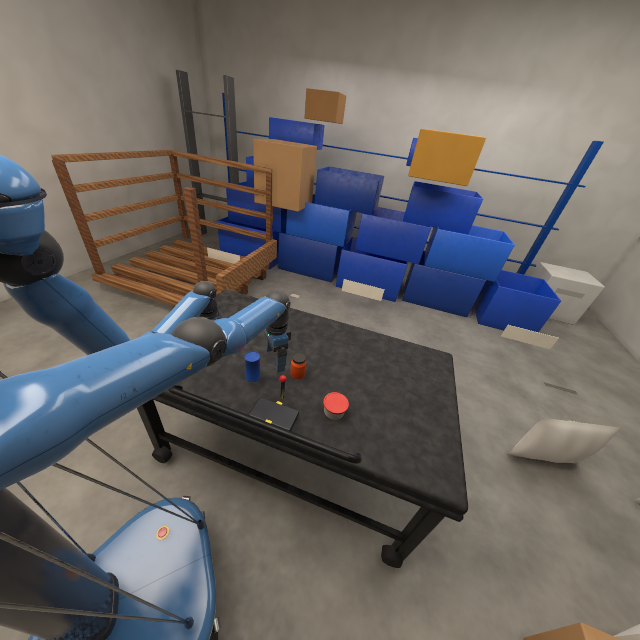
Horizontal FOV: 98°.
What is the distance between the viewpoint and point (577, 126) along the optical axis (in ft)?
10.098

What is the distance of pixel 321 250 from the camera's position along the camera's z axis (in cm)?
343.2

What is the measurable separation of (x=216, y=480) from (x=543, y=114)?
4734 mm

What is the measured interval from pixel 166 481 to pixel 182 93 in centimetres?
423.9

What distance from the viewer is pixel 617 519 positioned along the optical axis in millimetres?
1617

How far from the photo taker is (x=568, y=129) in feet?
10.210

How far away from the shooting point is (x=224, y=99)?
352.1cm

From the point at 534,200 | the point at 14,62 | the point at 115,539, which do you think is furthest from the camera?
the point at 534,200

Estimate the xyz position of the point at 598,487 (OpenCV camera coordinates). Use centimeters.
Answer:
(178.0, 107.0, 176.3)

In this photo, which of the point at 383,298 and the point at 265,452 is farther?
the point at 383,298

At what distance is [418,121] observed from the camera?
349.3 centimetres

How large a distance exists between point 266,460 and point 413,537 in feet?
2.873

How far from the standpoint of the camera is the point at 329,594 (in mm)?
1219

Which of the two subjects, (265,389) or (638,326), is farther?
(638,326)

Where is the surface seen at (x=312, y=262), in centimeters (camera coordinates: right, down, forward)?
(-9.7, -74.2, 355.9)

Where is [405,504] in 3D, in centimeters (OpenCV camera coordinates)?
(48.1, 103.8, 155.1)

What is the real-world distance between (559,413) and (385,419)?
78.97 inches

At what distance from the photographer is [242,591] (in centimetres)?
119.5

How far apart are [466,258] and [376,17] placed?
292.9cm

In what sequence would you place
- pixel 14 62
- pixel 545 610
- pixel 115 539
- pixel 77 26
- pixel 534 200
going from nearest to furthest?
pixel 115 539
pixel 545 610
pixel 14 62
pixel 77 26
pixel 534 200

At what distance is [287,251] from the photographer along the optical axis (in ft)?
11.779

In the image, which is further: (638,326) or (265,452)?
(638,326)

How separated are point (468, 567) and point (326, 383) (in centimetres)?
115.5
